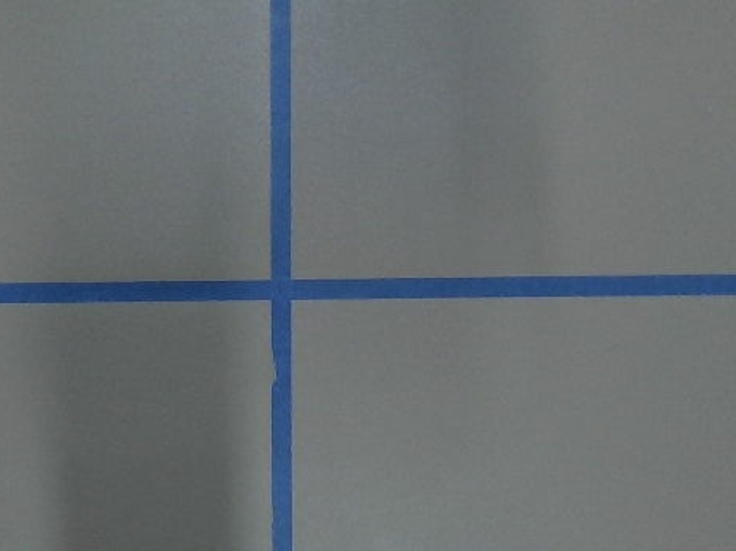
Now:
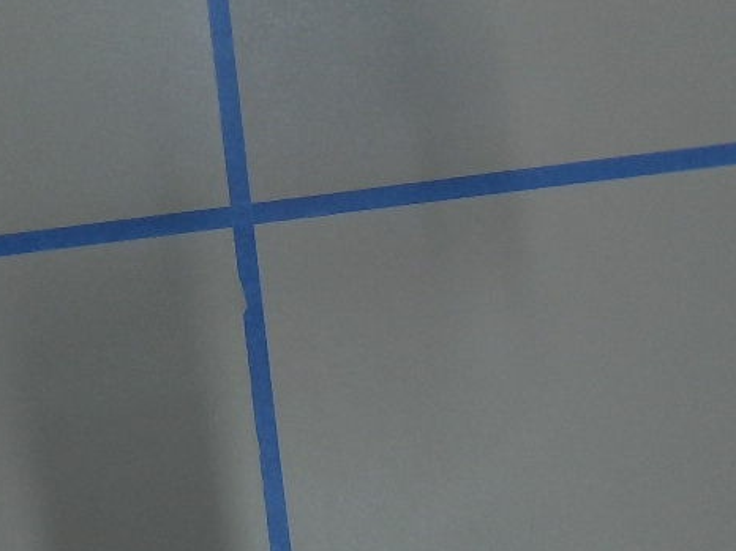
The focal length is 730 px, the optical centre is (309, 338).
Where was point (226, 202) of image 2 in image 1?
[267, 276]
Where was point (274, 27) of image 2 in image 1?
[332, 114]
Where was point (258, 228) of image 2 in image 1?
[295, 303]
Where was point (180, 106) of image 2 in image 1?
[234, 179]
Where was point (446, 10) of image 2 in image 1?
[499, 116]
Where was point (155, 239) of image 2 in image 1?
[195, 303]
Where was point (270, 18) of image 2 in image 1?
[330, 104]
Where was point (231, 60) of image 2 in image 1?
[287, 141]
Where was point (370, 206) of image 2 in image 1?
[406, 295]
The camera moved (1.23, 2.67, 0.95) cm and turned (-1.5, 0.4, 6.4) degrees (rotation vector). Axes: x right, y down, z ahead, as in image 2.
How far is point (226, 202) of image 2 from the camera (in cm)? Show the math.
Match in image 1: (267, 276)
Lens distortion: small
With the camera's turn undone = (267, 276) rotated by (1.5, -0.4, -6.4) degrees = (254, 262)
Shift in y = 262 − 202 = 60 px
Pixels from centre = 262 − 338 = -76 px
Depth = (focal length × move down − pixels from centre × move ahead) ÷ shift = (730 × 2.67 − (-76) × 0.95) ÷ 60 = (1949.1 − (-72.2)) ÷ 60 = 2021.3 ÷ 60 = 33.7 cm
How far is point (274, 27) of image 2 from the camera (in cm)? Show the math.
Match in image 1: (332, 114)
Lens distortion: small
With the camera's turn undone = (332, 114) rotated by (1.5, -0.4, -6.4) degrees = (301, 92)
Shift in y = 92 − 27 = 65 px
Pixels from centre = 92 − 338 = -246 px
Depth = (focal length × move down − pixels from centre × move ahead) ÷ shift = (730 × 2.67 − (-246) × 0.95) ÷ 65 = (1949.1 − (-233.7)) ÷ 65 = 2182.8 ÷ 65 = 33.6 cm
